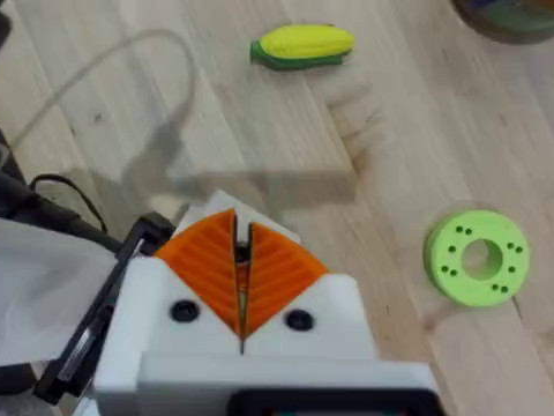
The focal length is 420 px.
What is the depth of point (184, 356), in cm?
10.3
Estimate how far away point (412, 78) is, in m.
0.39
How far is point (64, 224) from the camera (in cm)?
21.7
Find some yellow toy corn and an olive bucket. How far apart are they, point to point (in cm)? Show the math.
Yellow toy corn: pixel (305, 47), depth ≈ 36.1 cm
Olive bucket: pixel (514, 17), depth ≈ 34.7 cm
Gap across the image ≈ 17.1 cm
Depth gap = 36.1 - 34.7 = 1.4 cm
Distance = sqrt(gap across the image^2 + depth gap^2) = sqrt(17.1^2 + 1.4^2) = 17.2 cm
